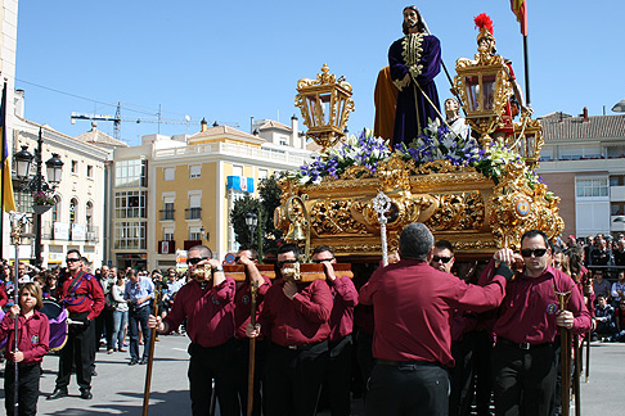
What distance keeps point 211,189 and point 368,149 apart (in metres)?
42.2

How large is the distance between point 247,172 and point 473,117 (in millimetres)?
43743

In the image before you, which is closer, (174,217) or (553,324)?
(553,324)

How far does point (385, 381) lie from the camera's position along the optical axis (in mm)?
4244

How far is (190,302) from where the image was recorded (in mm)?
6609

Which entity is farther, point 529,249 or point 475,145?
point 475,145

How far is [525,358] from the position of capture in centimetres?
509

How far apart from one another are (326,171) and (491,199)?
80.7 inches

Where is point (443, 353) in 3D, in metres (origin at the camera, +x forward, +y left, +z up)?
(4.22, -0.82, -0.91)

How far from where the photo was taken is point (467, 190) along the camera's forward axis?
6.92 m

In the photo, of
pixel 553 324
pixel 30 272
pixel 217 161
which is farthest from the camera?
pixel 217 161

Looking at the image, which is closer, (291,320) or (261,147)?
(291,320)

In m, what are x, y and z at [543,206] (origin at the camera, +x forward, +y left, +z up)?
(7.02, -2.41, 0.02)

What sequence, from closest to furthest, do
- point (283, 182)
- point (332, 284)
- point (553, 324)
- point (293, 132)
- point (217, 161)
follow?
1. point (553, 324)
2. point (332, 284)
3. point (283, 182)
4. point (217, 161)
5. point (293, 132)

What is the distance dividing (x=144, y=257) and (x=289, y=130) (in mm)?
18314

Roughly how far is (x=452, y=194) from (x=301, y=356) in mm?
2294

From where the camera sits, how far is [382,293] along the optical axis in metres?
4.40

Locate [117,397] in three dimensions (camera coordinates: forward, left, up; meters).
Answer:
(9.79, 2.77, -2.70)

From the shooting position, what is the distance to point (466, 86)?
708 centimetres

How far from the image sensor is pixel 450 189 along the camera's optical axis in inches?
276

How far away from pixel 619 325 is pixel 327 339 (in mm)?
11527

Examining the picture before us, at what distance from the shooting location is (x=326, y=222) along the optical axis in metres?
7.70

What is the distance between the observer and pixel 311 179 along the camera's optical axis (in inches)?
313
